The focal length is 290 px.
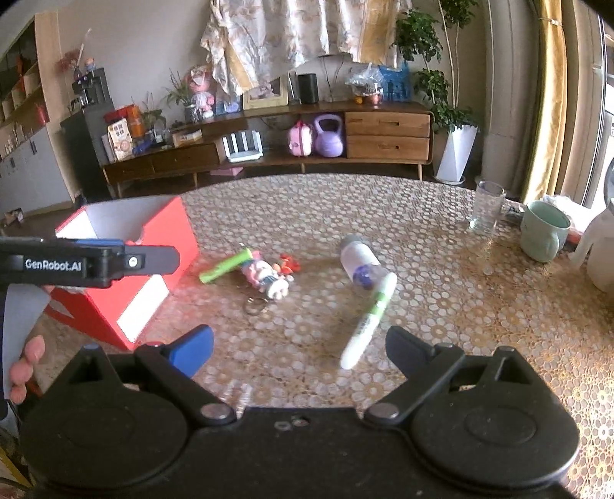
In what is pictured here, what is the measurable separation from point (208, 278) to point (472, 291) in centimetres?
35.9

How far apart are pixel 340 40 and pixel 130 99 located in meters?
1.81

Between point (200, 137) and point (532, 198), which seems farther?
point (200, 137)

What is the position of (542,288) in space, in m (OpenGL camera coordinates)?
(0.350, -0.038, -0.303)

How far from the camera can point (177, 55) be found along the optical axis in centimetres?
160.7

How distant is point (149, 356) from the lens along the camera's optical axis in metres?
0.08

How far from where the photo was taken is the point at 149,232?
334mm

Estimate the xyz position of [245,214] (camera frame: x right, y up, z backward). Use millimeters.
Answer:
(-107, 90, -541)

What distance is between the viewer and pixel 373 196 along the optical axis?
0.54 m

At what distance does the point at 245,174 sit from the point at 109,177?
1254 mm

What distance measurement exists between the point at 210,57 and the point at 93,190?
64.60 inches

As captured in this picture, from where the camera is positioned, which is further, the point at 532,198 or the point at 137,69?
the point at 137,69

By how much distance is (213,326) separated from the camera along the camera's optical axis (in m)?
0.33

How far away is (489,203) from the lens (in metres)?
0.38

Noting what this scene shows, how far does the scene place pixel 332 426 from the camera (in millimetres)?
53

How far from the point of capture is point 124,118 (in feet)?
5.99

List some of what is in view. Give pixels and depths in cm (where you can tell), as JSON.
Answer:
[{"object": "sideboard", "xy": [388, 123], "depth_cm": 144.3}, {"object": "white-green marker", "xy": [370, 320], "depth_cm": 29.1}, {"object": "green mug", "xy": [542, 230], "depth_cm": 30.7}, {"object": "glass", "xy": [487, 207]}]

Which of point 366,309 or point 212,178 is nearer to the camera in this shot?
point 366,309
